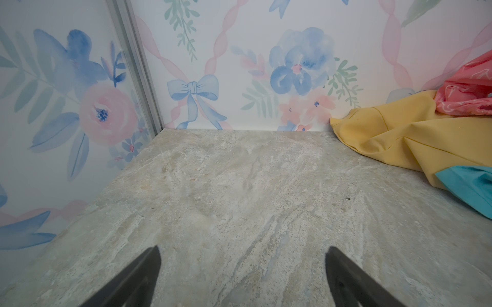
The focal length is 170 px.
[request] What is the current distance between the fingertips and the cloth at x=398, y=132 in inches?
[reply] 14.6
